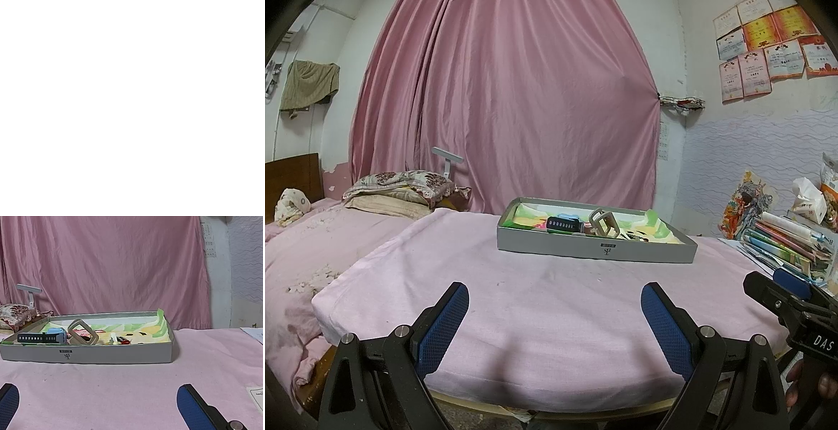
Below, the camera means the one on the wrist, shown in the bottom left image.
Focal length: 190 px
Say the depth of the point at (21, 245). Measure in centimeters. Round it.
130 cm

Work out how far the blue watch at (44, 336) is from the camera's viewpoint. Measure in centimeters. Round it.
32 cm

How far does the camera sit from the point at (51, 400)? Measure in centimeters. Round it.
21 cm

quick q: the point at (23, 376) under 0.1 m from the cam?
Nope

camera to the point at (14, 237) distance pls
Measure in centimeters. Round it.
127 cm

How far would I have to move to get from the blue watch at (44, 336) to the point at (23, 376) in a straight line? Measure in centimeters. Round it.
8 cm

